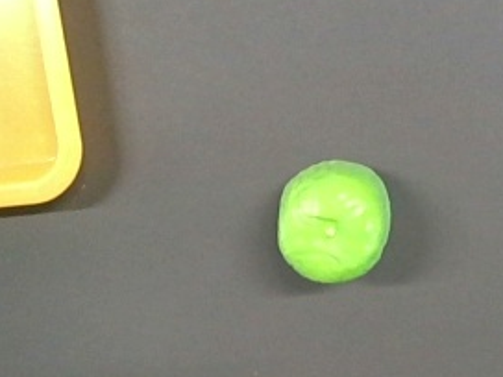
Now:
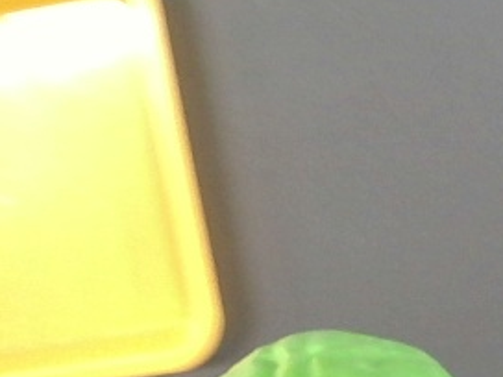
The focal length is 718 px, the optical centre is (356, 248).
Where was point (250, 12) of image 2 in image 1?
out of view
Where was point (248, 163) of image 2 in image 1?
out of view
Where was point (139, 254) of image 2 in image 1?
[9, 84]
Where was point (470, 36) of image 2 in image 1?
out of view
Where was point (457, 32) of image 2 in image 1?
out of view
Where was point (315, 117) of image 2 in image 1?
out of view
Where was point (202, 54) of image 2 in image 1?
out of view
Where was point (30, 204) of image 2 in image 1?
out of view
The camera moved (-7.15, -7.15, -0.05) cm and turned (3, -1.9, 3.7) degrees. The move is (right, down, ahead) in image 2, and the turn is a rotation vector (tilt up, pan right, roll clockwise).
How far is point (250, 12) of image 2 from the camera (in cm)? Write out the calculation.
Match in image 1: out of view, so can't triangulate
Estimated depth ~ 44.8 cm
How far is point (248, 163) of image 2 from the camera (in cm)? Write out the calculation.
Match in image 1: out of view, so can't triangulate
Estimated depth ~ 46.2 cm
